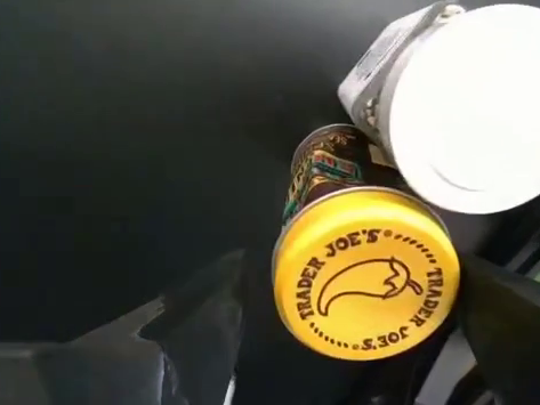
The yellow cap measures 4.6 cm across.
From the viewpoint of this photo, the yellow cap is 9.0 cm away.
